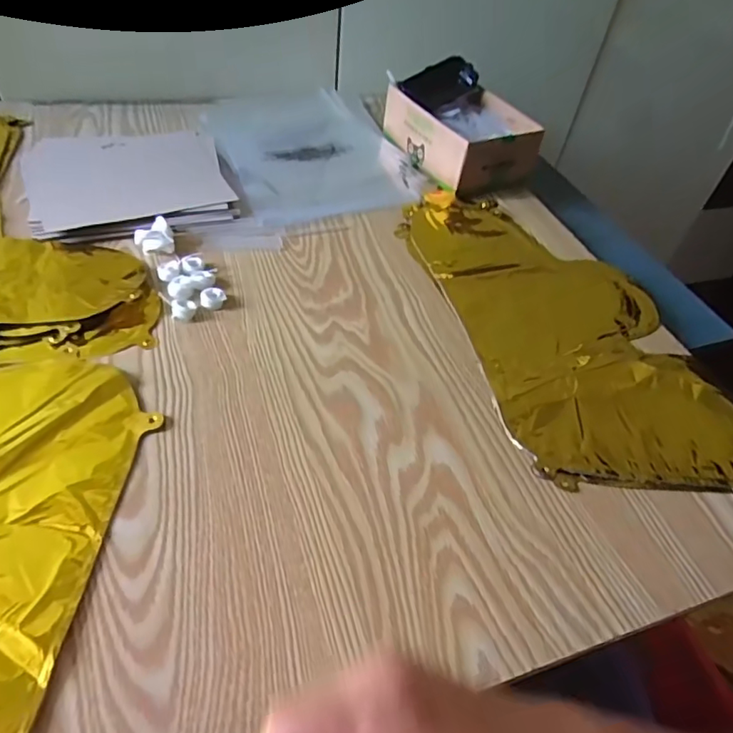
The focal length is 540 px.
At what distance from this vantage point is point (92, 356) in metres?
0.446

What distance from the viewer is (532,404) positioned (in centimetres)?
44.2

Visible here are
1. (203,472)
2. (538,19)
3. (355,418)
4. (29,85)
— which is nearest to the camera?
(203,472)

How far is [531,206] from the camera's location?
2.282ft

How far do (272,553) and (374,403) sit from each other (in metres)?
0.145

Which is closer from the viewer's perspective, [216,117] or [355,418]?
[355,418]

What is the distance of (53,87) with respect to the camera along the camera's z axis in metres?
0.754

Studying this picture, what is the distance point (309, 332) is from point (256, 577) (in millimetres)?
225

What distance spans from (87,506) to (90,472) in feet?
0.089

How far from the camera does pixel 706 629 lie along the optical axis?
2.316 feet

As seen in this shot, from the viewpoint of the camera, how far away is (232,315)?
0.495 meters

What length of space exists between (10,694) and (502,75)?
3.873 ft

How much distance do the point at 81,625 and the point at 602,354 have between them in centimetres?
45.2

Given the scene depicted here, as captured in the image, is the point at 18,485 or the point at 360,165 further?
the point at 360,165

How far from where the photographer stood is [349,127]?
2.512 ft

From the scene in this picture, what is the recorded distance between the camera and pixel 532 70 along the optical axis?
104.0cm

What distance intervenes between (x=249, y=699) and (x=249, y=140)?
63.3cm

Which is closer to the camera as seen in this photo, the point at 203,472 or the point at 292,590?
the point at 292,590

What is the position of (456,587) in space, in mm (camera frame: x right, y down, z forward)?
(57, 140, 342)

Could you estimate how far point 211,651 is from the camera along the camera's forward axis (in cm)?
30.4

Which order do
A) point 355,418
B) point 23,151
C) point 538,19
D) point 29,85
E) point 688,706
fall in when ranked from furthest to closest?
point 538,19 → point 29,85 → point 23,151 → point 688,706 → point 355,418

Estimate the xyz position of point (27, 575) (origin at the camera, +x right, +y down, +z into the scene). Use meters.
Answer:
(-0.201, 0.124, 0.320)

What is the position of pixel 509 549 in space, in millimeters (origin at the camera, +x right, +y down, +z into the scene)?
(97, 124, 365)
